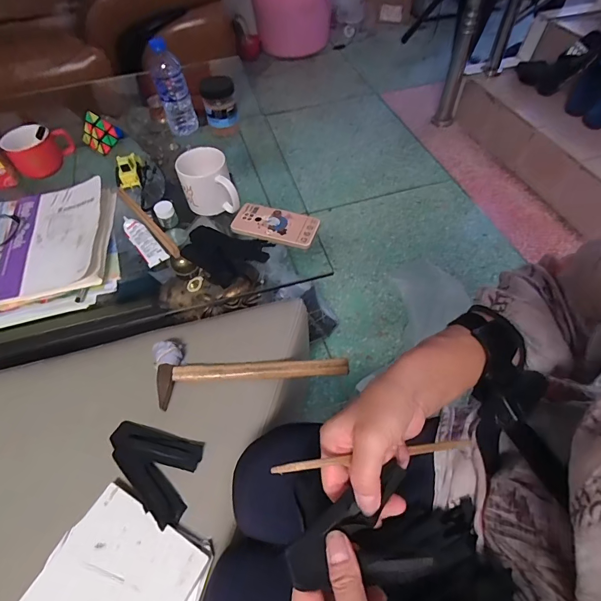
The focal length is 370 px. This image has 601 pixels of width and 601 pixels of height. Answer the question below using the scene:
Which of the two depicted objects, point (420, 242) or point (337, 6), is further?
point (337, 6)

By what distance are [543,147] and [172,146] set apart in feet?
4.178

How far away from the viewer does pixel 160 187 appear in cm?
79.6

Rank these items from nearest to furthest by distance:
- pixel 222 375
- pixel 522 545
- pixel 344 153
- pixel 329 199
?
pixel 522 545, pixel 222 375, pixel 329 199, pixel 344 153

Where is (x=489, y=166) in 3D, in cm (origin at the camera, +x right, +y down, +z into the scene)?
(76.6, -54.3, 151.9)

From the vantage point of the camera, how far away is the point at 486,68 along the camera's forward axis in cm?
159.8

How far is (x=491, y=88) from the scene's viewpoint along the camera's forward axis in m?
1.564

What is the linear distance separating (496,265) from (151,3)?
5.003ft

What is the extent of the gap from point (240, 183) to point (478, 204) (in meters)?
0.881

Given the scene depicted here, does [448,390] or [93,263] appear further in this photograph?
[93,263]

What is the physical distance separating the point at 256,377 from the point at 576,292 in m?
0.413

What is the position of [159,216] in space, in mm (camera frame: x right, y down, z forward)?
(-261, -155, 692)

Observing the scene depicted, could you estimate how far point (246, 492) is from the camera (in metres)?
0.437

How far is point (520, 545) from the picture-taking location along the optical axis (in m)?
0.327

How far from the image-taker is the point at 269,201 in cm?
141.2

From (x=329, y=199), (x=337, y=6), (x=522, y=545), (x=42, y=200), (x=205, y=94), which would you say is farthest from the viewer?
(x=337, y=6)

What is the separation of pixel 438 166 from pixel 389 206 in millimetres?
340

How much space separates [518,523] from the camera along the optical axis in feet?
1.105

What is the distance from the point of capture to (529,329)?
0.324 m

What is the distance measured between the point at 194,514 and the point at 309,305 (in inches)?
23.04

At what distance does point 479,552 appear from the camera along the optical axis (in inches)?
13.97

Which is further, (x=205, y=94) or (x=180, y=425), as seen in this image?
(x=205, y=94)

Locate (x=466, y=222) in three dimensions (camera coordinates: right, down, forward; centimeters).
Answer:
(56.6, -26.7, 128.0)
